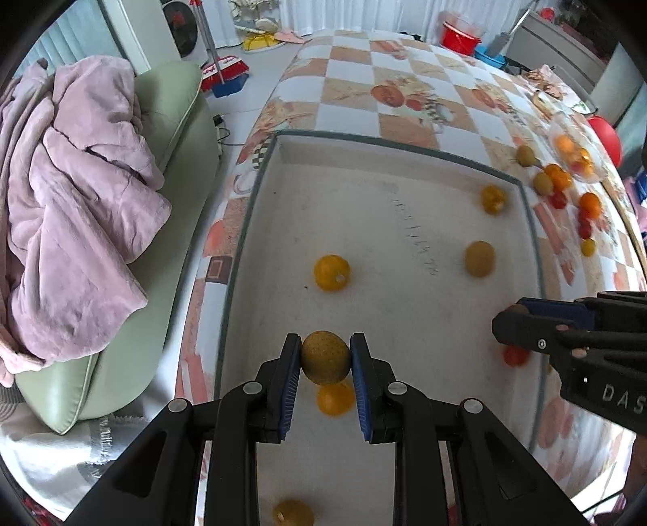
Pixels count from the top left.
the brownish-yellow round fruit near 324,351 or the yellow fruit near 331,269 in front - the brownish-yellow round fruit
viewer distance to the white tray - 7.1 inches
the yellow fruit near 331,269 span across - 0.8 inches
